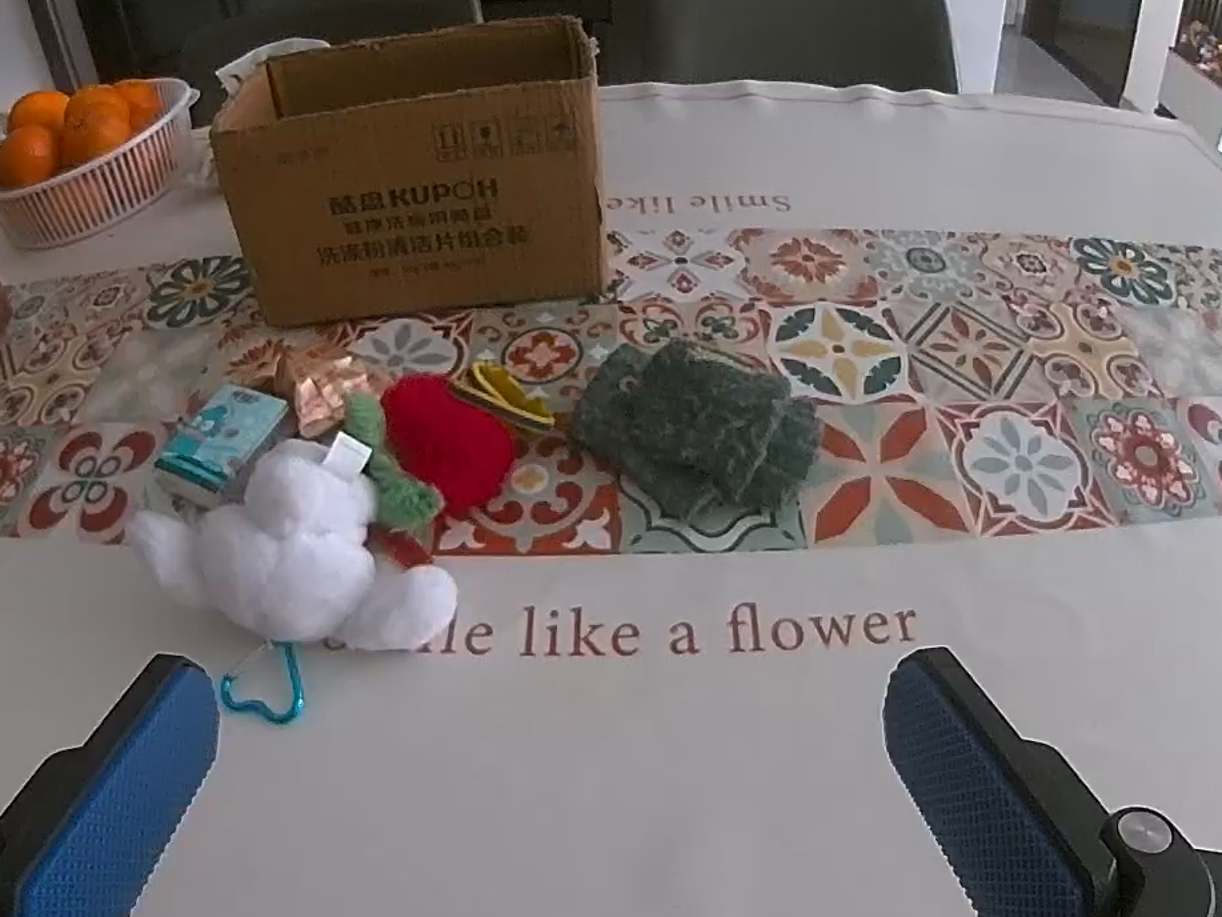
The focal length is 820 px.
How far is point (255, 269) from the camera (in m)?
0.505
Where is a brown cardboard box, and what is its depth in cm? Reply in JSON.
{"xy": [420, 168], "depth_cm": 46.5}
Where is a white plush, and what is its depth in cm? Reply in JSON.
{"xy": [280, 560], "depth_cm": 33.9}
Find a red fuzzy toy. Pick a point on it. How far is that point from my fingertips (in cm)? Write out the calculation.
Where the fingertips would meet: pixel (555, 648), depth ≈ 12.9 cm
Red fuzzy toy: pixel (443, 439), depth ≈ 39.4 cm
Forward = object depth − fingertip depth = 39.4 − 12.9 = 26.5 cm
Right of the fingertips ≈ -5.2 cm
Down from the fingertips ≈ -2.8 cm
Total distance = √(forward² + right² + down²) = √(26.5² + (-5.2)² + (-2.8)²) = 27.2 cm
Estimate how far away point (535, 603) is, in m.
0.377
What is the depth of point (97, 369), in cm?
54.3
